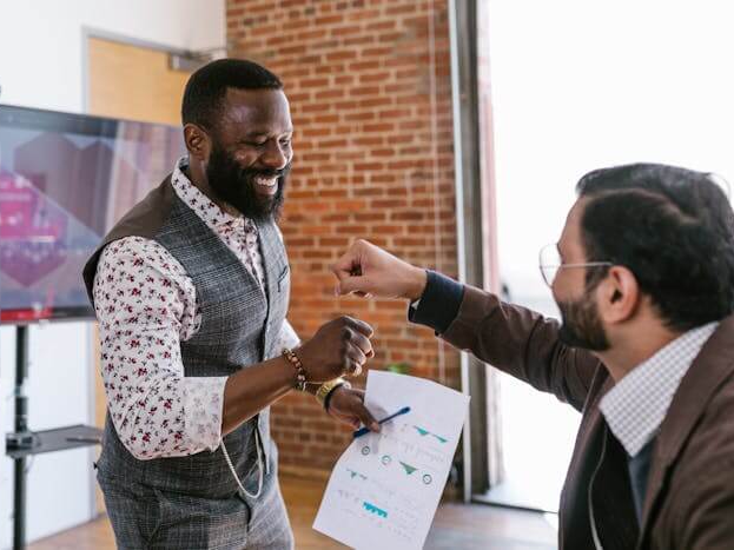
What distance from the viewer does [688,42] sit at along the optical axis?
4.00m

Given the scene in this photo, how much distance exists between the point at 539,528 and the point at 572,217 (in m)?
3.09

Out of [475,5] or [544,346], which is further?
[475,5]

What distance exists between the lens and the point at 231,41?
5.23 metres

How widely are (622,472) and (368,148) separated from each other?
3551 mm

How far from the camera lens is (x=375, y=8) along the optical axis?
15.3ft

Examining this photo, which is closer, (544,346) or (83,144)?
(544,346)

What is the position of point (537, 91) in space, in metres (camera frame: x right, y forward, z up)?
(0.88, 4.43, 0.95)

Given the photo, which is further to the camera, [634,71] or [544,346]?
[634,71]

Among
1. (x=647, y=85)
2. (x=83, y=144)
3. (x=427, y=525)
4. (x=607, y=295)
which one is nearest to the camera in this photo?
(x=607, y=295)

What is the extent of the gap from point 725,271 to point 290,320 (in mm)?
3970

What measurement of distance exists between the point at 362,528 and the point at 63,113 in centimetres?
238

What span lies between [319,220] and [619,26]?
189 centimetres

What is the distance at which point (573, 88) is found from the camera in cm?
433

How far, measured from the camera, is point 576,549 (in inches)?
52.9

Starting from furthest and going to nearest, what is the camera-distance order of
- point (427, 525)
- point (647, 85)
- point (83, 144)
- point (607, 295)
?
1. point (647, 85)
2. point (83, 144)
3. point (427, 525)
4. point (607, 295)

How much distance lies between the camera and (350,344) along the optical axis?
1493mm

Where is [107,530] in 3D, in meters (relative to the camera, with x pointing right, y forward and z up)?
(-1.24, 4.09, -1.23)

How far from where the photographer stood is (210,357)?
1664mm

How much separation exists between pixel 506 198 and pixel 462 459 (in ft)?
4.60

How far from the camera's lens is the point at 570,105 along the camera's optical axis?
4.34 m

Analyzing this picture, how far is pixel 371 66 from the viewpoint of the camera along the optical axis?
4692 mm

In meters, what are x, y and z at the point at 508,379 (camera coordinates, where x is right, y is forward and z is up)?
(0.78, 4.75, -0.58)
